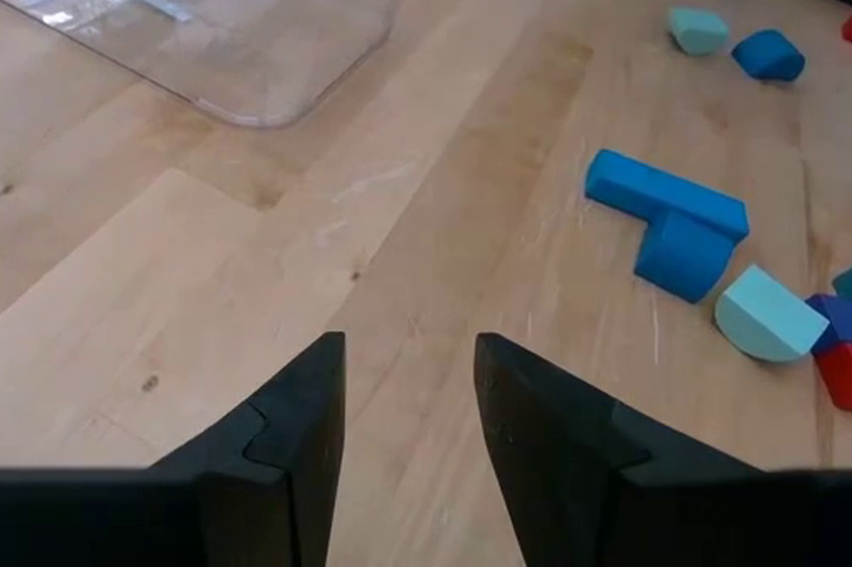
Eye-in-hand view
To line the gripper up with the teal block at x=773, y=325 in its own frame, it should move 16 cm to the right and 4 cm down.
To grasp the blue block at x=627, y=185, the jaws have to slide right.
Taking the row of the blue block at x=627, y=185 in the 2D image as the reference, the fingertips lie below it.
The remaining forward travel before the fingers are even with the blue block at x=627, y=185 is 16 cm.
